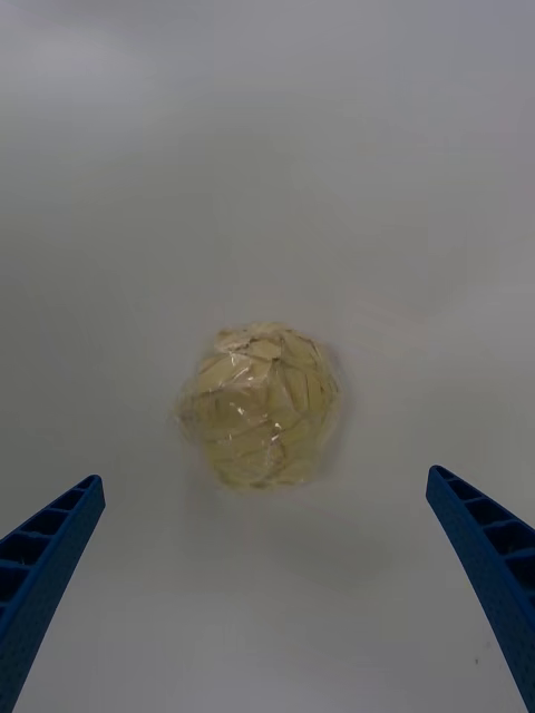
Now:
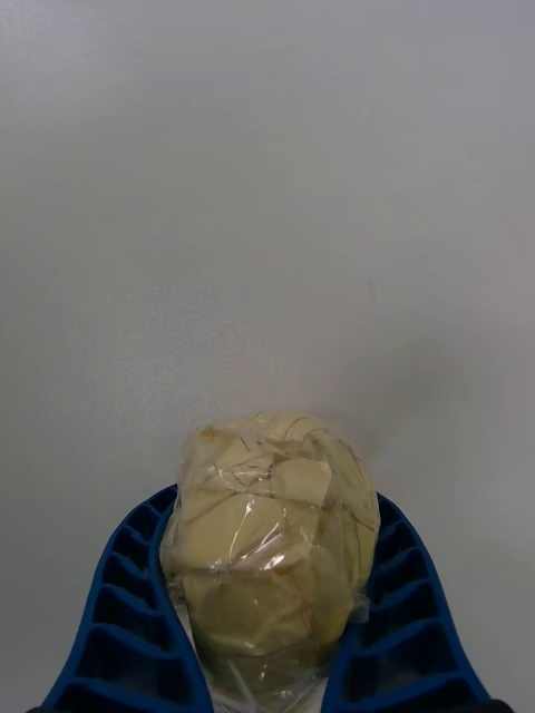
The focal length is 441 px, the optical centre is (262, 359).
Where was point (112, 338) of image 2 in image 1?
[170, 285]
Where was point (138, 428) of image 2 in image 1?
[188, 346]
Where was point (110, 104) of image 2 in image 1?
[169, 126]
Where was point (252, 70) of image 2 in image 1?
[268, 100]
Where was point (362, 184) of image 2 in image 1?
[345, 177]
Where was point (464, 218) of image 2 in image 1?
[419, 200]
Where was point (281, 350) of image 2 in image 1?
[286, 293]
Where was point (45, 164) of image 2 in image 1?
[125, 169]
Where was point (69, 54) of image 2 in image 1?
[142, 94]
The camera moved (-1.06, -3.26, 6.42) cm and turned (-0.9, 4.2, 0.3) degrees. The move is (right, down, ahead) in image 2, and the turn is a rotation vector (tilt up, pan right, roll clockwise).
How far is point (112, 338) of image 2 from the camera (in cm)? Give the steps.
Match in image 1: (170, 285)
Lens distortion: small
Corrected for the turn = (170, 285) rotated by (0.9, -4.2, -0.3) degrees = (135, 277)
Disparity in y = 277 - 338 = -61 px
Pixels from centre = 277 - 359 = -82 px
Depth = (focal length * move down - pixels from centre * move ahead) / disparity = (441 * (-3.26) - (-82) * 6.42) / (-61) = (-1437.66 - (-526.44)) / (-61) = -911.22 / (-61) = 14.9 cm
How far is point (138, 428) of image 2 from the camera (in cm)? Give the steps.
Match in image 1: (188, 346)
Lens distortion: small
Corrected for the turn = (188, 346) rotated by (0.9, -4.2, -0.3) degrees = (154, 339)
Disparity in y = 339 - 428 = -89 px
Pixels from centre = 339 - 359 = -20 px
Depth = (focal length * move down - pixels from centre * move ahead) / disparity = (441 * (-3.26) - (-20) * 6.42) / (-89) = (-1437.66 - (-128.4)) / (-89) = -1309.26 / (-89) = 14.7 cm
